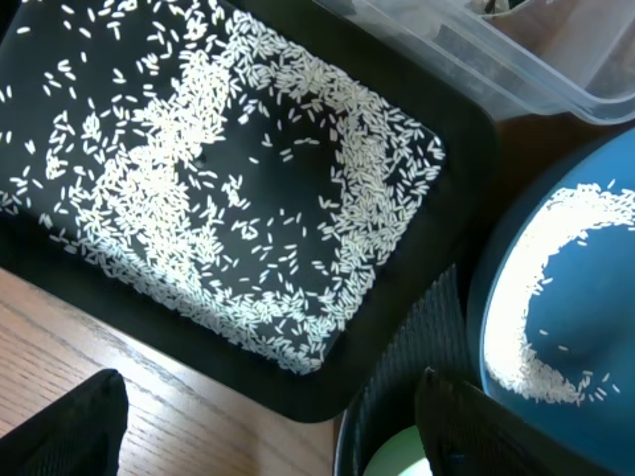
To tow the large blue bowl at x=603, y=311 further from the centre of the photo, which side of it should the rope be tied to, right or left?
Answer:
Right
In a list sorted by increasing x-coordinate, would an object exactly at the image centre come after or before the large blue bowl at x=603, y=311?
Answer:
Before
